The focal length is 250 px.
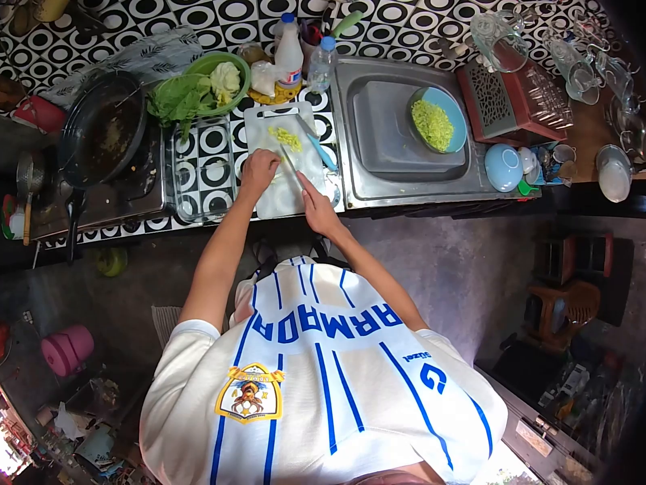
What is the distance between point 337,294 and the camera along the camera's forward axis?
452 millimetres

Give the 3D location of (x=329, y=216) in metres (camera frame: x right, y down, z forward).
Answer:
(0.016, -0.058, 0.567)

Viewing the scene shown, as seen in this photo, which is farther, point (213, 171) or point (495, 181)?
point (495, 181)

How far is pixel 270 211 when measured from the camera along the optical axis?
2.177 ft

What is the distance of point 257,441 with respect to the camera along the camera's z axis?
0.497 feet

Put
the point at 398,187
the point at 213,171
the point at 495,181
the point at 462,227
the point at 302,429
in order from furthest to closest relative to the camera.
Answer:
the point at 462,227, the point at 495,181, the point at 398,187, the point at 213,171, the point at 302,429

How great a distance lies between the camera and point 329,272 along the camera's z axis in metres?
0.502

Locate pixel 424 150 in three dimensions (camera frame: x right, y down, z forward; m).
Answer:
(0.313, -0.272, 0.670)

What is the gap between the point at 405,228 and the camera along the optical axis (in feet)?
5.281

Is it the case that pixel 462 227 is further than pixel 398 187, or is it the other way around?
pixel 462 227

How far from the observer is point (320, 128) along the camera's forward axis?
66.9 cm

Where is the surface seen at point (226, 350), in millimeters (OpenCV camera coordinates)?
(-110, 128, 254)

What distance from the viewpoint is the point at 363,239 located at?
5.370ft

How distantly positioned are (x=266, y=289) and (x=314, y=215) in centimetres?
20.4

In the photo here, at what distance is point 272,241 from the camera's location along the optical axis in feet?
4.811

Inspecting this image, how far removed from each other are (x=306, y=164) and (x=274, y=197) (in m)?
0.128

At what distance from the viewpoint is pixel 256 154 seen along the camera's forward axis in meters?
0.577

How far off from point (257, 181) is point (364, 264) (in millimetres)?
310

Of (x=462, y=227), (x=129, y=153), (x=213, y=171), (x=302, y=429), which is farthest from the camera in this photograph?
(x=462, y=227)

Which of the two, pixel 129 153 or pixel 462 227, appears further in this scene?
pixel 462 227

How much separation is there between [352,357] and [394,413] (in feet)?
0.322

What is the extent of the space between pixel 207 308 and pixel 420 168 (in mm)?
690

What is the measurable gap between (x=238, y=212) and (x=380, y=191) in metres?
0.423
